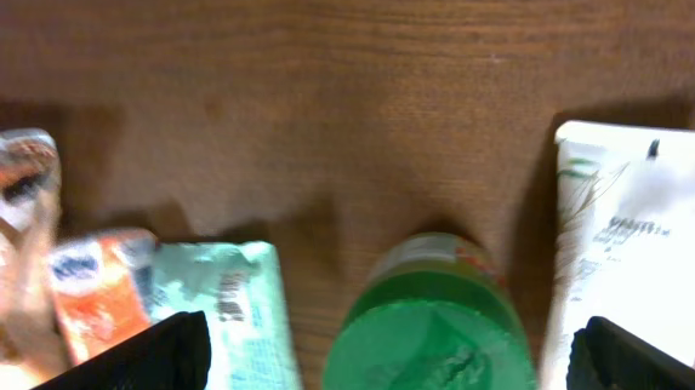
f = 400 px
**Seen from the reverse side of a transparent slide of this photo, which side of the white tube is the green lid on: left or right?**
Right

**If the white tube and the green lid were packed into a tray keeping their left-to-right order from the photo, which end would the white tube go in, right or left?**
Right

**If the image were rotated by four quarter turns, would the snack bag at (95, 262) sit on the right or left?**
Left

